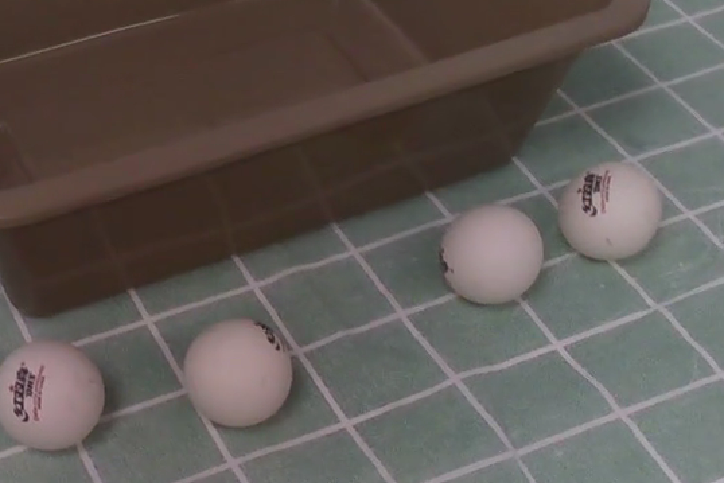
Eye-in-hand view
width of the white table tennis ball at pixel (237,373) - 0.038 m
